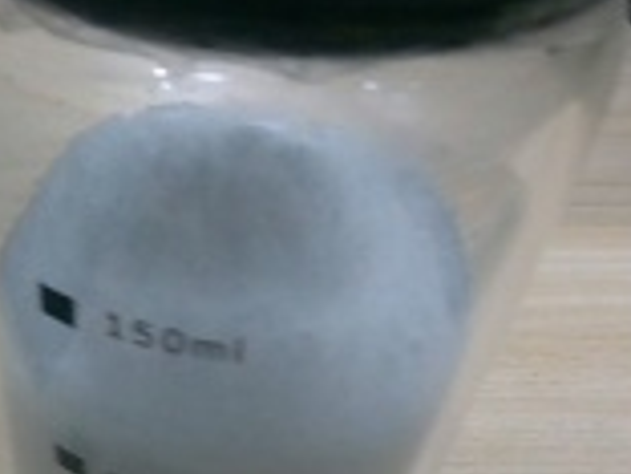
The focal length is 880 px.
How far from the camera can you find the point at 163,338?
89 millimetres

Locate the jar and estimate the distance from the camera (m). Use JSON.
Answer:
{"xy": [232, 338], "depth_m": 0.089}

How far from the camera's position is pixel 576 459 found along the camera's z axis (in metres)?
0.189

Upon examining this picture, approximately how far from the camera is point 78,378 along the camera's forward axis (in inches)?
3.72

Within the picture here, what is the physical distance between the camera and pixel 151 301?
0.289 ft

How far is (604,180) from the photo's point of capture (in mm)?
270

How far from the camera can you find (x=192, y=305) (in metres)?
0.088

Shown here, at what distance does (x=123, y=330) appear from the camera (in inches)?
3.52

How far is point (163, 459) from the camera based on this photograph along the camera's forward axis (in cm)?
9.8

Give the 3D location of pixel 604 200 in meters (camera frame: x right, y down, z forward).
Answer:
(0.080, -0.009, 0.262)
